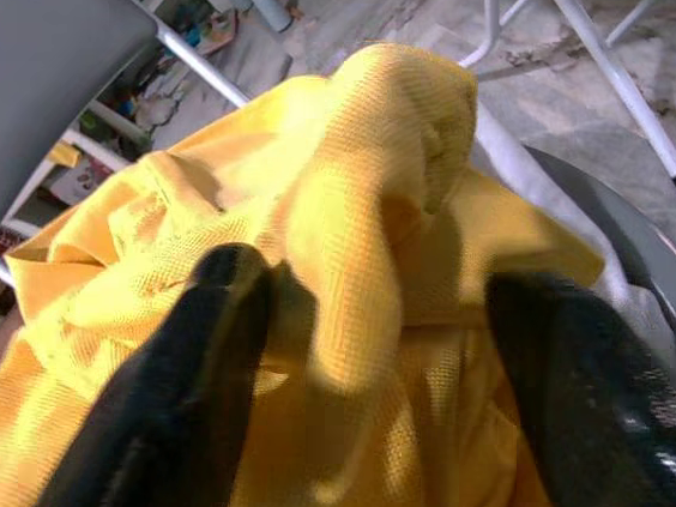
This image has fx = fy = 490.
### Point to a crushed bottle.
This photo doesn't show any crushed bottle.

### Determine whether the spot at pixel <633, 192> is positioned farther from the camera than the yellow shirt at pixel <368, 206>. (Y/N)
Y

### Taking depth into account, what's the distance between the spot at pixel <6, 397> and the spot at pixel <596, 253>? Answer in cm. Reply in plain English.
roughly 16.3 cm

